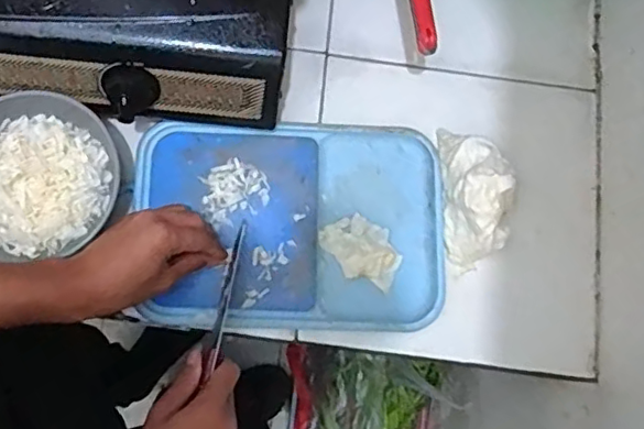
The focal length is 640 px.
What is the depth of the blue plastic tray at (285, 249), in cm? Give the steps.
Endpoints: (133, 207), (442, 207)
Real size ≈ 30.6 cm
Apparent size = 442 - 133 = 309 px
Depth = focal length * real size / apparent size = 640 * 30.6 / 309 = 63.4 cm
